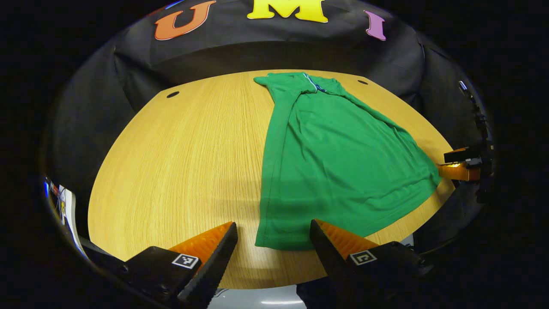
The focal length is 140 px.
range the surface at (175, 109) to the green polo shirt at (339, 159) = 44.6 centimeters
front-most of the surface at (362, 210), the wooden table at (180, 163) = the surface at (362, 210)
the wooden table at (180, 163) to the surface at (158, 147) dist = 9.8 centimeters
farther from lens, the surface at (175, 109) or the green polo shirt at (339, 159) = the surface at (175, 109)
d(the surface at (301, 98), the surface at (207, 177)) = 29.5 centimeters
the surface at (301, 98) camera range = 31.5 centimeters
